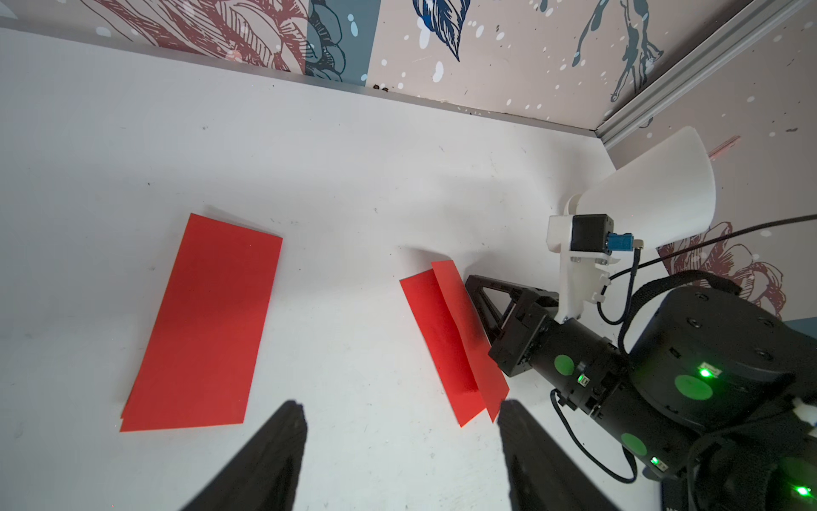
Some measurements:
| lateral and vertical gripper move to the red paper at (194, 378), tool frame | Left 6.0 in, then down 3.3 in. |
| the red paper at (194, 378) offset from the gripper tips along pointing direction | 3.3 in. |
